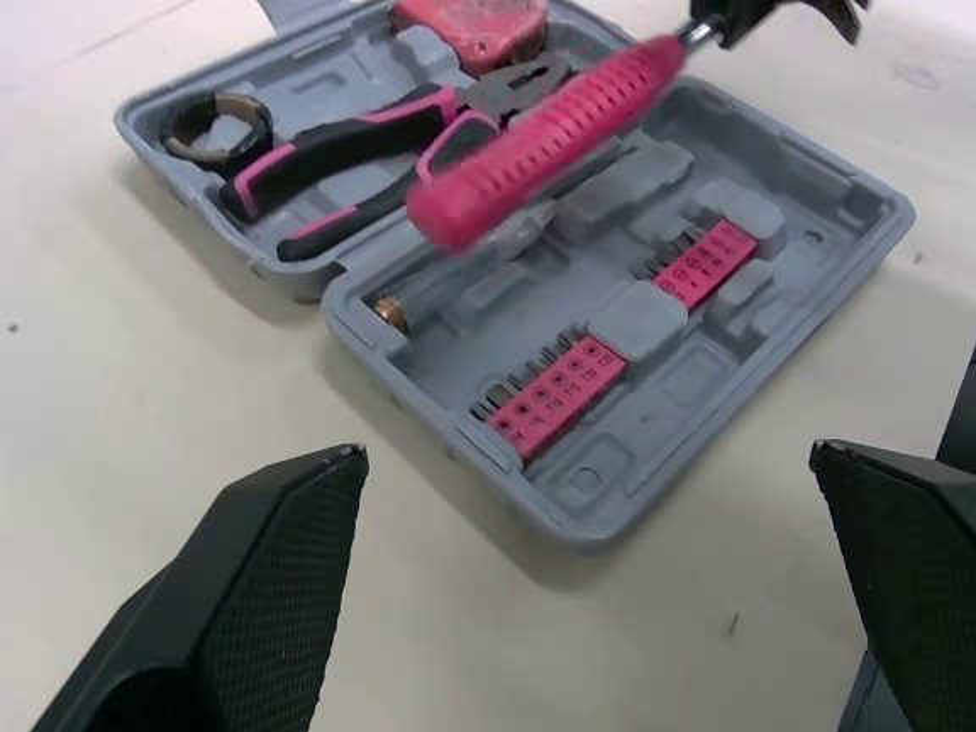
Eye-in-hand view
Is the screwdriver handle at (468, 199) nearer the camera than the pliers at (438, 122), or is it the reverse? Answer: screwdriver handle
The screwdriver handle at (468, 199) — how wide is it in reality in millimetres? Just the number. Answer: 18
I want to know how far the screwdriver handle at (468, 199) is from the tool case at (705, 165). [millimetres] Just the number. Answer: 137
